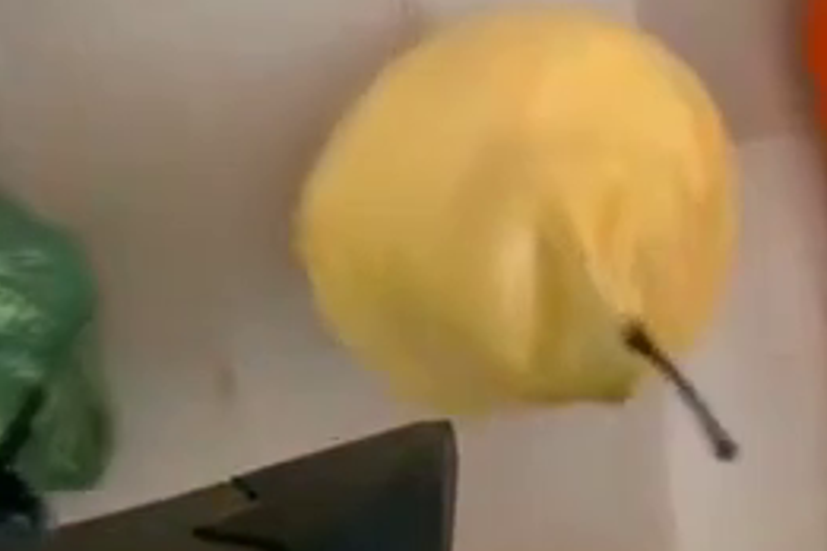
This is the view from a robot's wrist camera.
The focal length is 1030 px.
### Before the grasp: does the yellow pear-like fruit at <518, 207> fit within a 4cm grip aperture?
no

